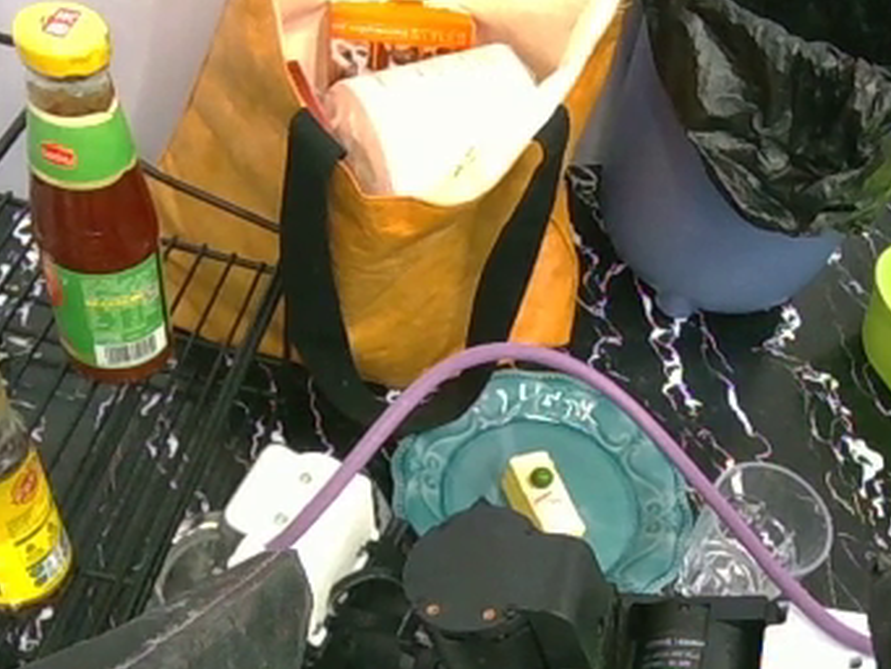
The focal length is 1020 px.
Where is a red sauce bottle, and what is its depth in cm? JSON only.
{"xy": [95, 210], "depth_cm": 43.1}
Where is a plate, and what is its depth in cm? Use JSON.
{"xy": [623, 482], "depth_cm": 73.4}
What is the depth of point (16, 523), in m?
0.390
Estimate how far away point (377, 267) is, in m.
0.546
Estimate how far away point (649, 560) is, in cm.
69.1
